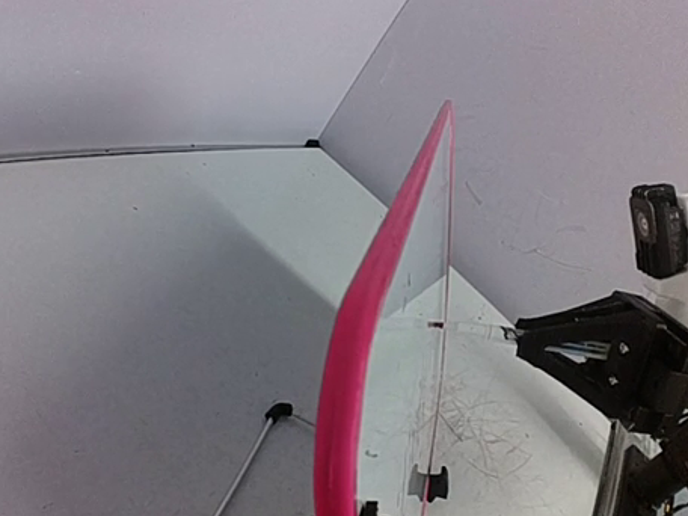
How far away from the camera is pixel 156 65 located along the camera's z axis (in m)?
0.572

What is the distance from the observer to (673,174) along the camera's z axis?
0.654 m

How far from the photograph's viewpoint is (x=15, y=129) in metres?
0.479

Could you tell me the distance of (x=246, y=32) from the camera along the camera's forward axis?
0.640 metres

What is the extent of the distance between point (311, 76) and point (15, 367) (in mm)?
657

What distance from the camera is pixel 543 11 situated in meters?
0.714

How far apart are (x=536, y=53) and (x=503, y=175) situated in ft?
0.687

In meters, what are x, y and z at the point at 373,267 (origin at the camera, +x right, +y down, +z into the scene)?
(0.005, 0.002, 0.092)

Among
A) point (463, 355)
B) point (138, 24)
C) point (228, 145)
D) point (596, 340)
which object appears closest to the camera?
point (596, 340)

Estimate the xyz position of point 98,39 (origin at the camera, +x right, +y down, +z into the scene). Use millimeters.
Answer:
(-268, -240, 485)

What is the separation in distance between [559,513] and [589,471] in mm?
127

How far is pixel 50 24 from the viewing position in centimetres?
42.8

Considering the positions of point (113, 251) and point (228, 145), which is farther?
point (228, 145)

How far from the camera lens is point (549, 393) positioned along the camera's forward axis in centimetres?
69.1

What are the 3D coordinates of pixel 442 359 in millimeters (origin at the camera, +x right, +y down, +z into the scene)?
(121, 125, 614)

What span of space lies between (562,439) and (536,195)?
0.382 m

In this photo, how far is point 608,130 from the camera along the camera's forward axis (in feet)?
2.299

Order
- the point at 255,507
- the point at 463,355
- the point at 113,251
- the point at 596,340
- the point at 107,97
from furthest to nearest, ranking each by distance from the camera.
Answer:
the point at 463,355, the point at 107,97, the point at 113,251, the point at 255,507, the point at 596,340

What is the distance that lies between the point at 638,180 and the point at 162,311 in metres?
0.679

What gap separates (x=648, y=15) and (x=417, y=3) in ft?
1.296

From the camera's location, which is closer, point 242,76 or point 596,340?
point 596,340

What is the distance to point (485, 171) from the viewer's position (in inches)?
32.37

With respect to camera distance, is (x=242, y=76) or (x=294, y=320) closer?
(x=294, y=320)
